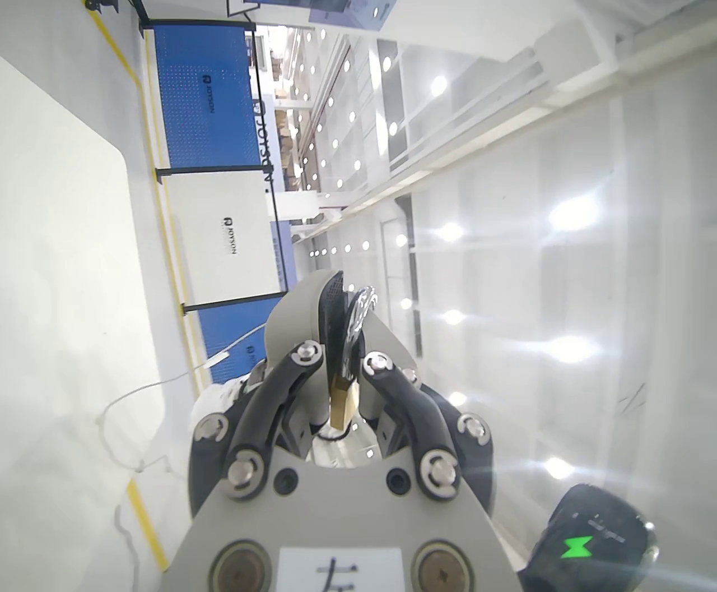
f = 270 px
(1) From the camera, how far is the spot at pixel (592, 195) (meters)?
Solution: approximately 3.27 m
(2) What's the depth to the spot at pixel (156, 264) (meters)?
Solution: approximately 2.44 m
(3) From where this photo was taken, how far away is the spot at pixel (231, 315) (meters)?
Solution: approximately 3.11 m
